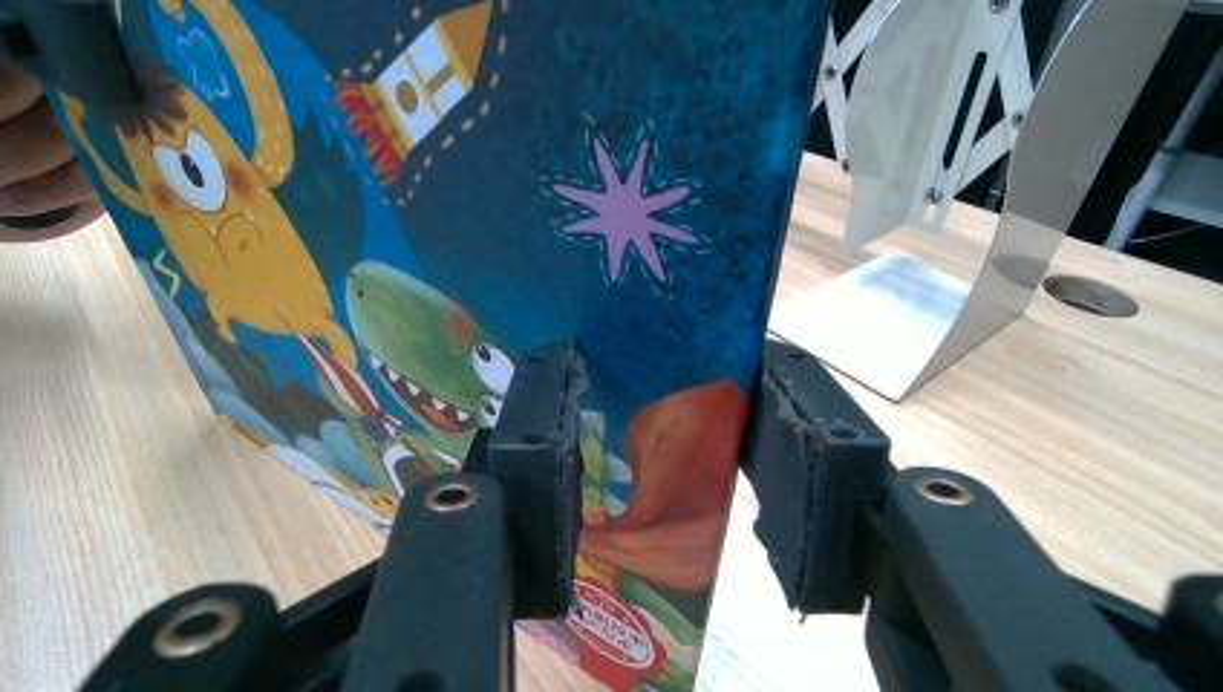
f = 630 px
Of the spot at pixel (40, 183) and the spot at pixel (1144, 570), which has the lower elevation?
The spot at pixel (1144, 570).
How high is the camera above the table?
7.1 in.
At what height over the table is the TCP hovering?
4.3 in.
